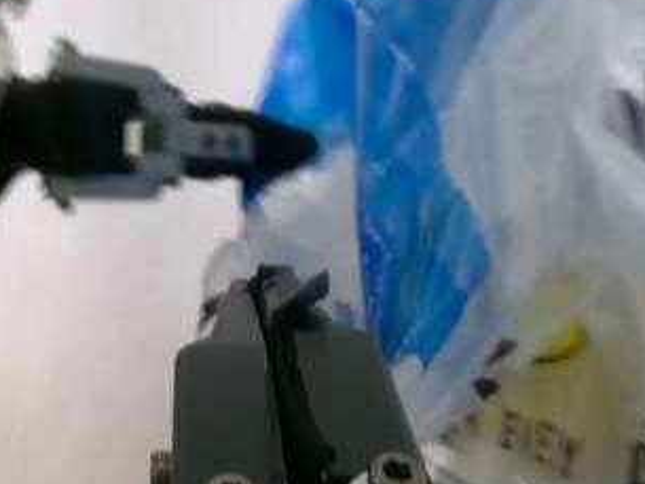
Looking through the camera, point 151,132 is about 26.6cm away.
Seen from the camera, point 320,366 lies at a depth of 11.7cm.
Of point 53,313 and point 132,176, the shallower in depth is point 132,176.
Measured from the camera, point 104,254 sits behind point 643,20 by 24.1cm.
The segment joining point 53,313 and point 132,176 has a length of 45.1cm.
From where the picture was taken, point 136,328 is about 60.4cm away.
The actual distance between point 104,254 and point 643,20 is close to 44.4cm.
